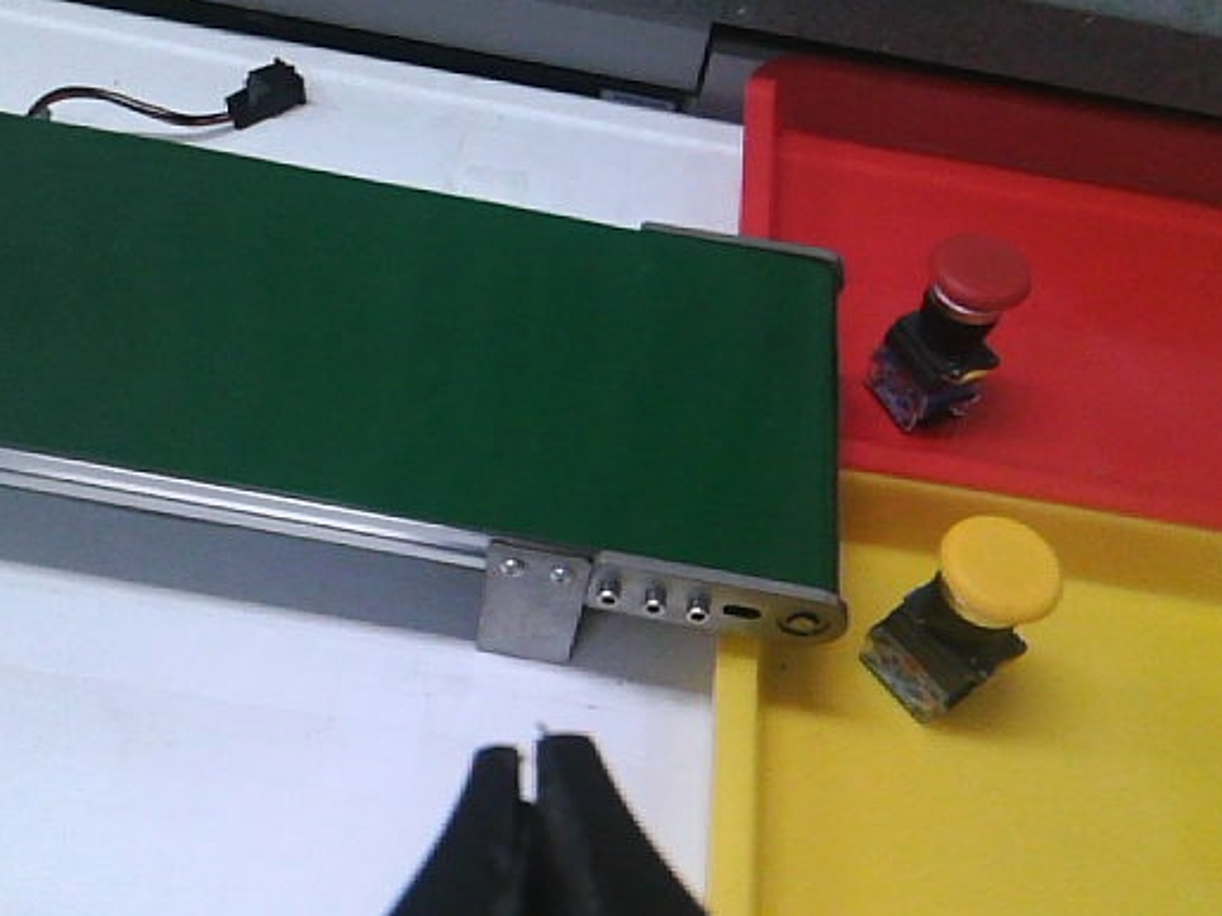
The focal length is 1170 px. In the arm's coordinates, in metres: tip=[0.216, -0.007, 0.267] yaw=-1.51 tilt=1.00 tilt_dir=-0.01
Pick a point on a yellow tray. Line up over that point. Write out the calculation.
Yellow tray: pixel (1023, 895)
Spot straight below the gripper: below the image
Error right in the image ~ 0.179 m
Error up in the image ~ 0.083 m
Image right, in the arm's axes = (cos(yaw), sin(yaw)) = (cos(-1.51), sin(-1.51)) = (0.061, -0.998)
Image up, in the arm's axes = (-sin(yaw), cos(yaw)) = (0.998, 0.061)
Move = error right * image right + error up * image up = 0.179 * (0.061, -0.998) + 0.083 * (0.998, 0.061) = (0.094, -0.174) m
Target = tip + move = (0.216, -0.007) + (0.094, -0.174) = (0.310, -0.181) m
Length of the move = sqrt(0.094**2 + (-0.174)**2) = 0.198 m
Lined up before the move (within 0.02 m)? 0.198 >= 0.02, so no
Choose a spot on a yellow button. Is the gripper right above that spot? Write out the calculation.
Yellow button: pixel (1002, 575)
Spot straight below the gripper: below the image
Error right in the image ~ 0.160 m
Error up in the image ~ 0.155 m
Image right, in the arm's axes = (cos(yaw), sin(yaw)) = (cos(-1.51), sin(-1.51)) = (0.061, -0.998)
Image up, in the arm's axes = (-sin(yaw), cos(yaw)) = (0.998, 0.061)
Move = error right * image right + error up * image up = 0.160 * (0.061, -0.998) + 0.155 * (0.998, 0.061) = (0.164, -0.150) m
Target = tip + move = (0.216, -0.007) + (0.164, -0.150) = (0.380, -0.157) m
Length of the move = sqrt(0.164**2 + (-0.150)**2) = 0.222 m
Lined up (within 0.02 m)? 0.222 >= 0.02, so no
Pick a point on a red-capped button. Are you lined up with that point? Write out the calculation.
Red-capped button: pixel (983, 274)
Spot straight below the gripper: below the image
Error right in the image ~ 0.183 m
Error up in the image ~ 0.285 m
Image right, in the arm's axes = (cos(yaw), sin(yaw)) = (cos(-1.51), sin(-1.51)) = (0.061, -0.998)
Image up, in the arm's axes = (-sin(yaw), cos(yaw)) = (0.998, 0.061)
Move = error right * image right + error up * image up = 0.183 * (0.061, -0.998) + 0.285 * (0.998, 0.061) = (0.296, -0.165) m
Target = tip + move = (0.216, -0.007) + (0.296, -0.165) = (0.512, -0.172) m
Length of the move = sqrt(0.296**2 + (-0.165)**2) = 0.339 m
Lined up (within 0.02 m)? 0.339 >= 0.02, so no
